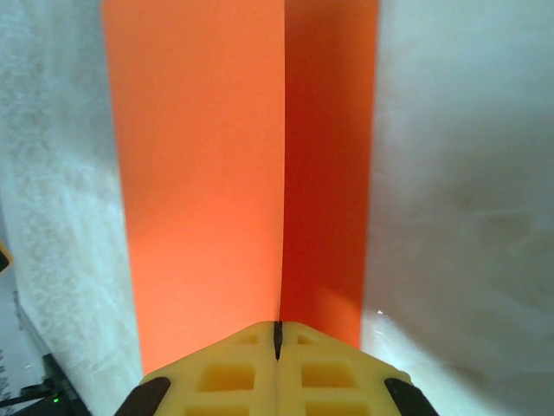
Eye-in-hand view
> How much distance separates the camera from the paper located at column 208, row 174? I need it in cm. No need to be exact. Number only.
14
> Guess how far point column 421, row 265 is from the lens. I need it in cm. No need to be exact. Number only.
9
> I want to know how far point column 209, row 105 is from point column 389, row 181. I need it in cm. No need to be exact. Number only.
8
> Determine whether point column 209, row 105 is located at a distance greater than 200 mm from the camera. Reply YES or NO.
NO
